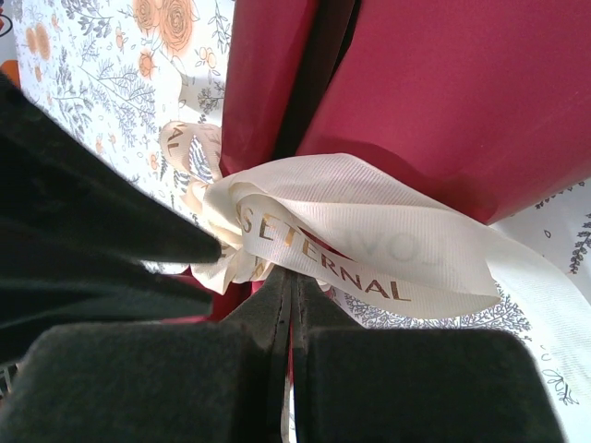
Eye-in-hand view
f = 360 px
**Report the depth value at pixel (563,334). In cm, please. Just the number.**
14.7

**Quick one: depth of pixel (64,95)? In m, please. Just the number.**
0.426

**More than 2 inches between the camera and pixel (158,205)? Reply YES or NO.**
YES.

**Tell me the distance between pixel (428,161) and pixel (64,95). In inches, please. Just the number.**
18.5

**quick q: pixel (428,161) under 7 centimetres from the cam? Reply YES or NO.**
NO.

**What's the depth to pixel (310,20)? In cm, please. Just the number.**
12.8

